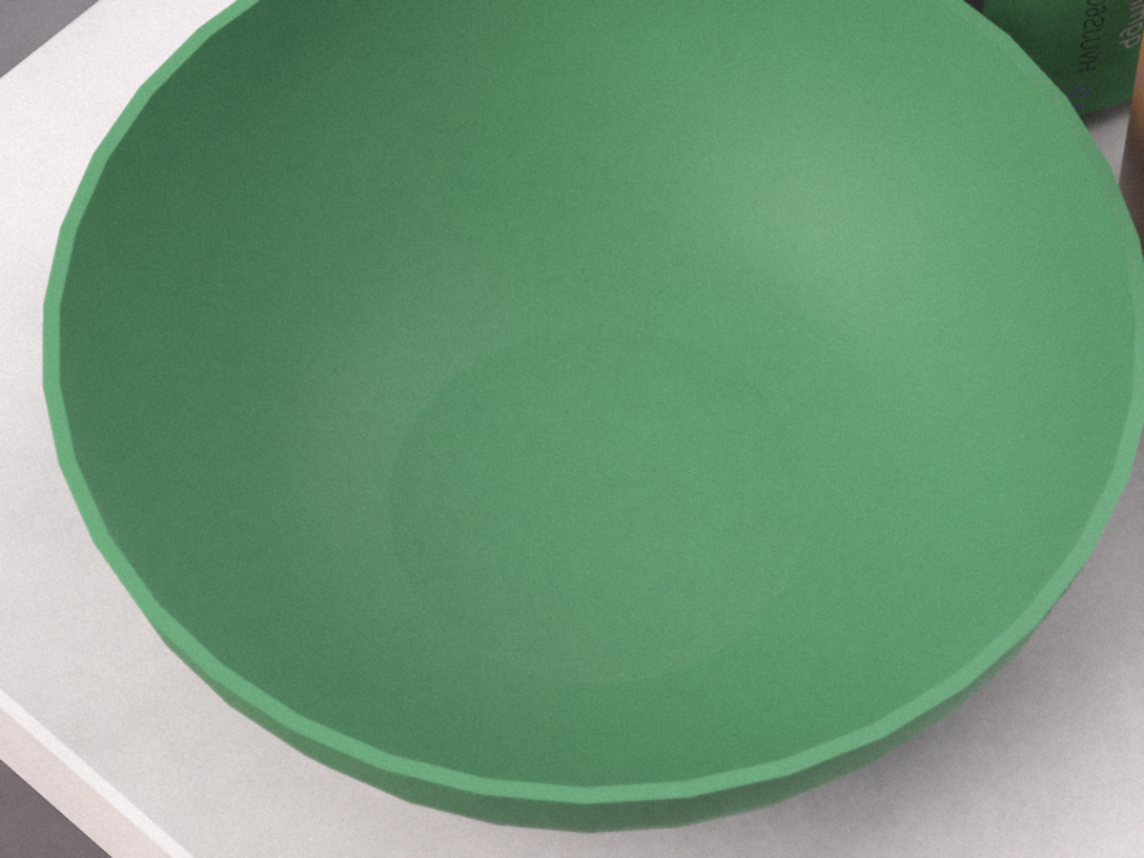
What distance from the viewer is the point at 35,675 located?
2.471ft

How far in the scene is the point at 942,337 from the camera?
0.768 metres

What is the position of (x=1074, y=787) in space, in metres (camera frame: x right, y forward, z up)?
(0.091, 0.738, -0.065)

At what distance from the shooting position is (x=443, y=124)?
788 millimetres

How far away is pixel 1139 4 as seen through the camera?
790 mm

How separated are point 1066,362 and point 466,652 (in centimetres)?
12.1

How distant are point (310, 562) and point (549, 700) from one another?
2.05 inches

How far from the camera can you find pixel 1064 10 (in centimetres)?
78.5

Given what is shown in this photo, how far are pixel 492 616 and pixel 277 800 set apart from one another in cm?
5.3

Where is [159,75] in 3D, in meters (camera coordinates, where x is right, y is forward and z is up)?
(-0.075, 0.746, 0.064)

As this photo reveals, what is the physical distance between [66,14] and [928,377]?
29.4cm

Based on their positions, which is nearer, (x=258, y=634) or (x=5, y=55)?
(x=258, y=634)

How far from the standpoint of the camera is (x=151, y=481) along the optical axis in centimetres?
73.6

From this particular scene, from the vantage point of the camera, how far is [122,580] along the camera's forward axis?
687mm

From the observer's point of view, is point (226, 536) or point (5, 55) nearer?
point (226, 536)

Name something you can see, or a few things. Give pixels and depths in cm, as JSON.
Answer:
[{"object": "bowl", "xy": [596, 385], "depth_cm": 78.2}]

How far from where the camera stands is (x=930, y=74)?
0.764 meters

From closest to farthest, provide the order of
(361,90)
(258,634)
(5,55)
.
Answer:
(258,634) < (361,90) < (5,55)
